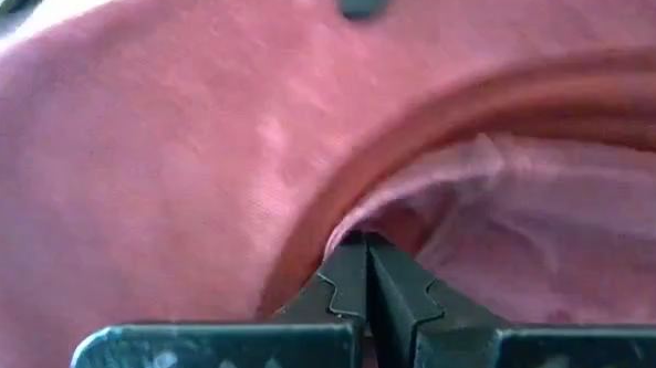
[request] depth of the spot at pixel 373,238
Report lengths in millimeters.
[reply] 99 millimeters.
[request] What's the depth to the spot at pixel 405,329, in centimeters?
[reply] 6.5 centimeters.
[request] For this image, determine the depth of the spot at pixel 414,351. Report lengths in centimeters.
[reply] 6.0 centimeters.
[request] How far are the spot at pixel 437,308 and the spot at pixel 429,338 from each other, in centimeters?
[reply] 0.9 centimeters.
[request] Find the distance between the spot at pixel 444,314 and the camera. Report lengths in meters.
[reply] 0.060 meters.
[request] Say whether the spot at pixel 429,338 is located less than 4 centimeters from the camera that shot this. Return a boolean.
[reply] False
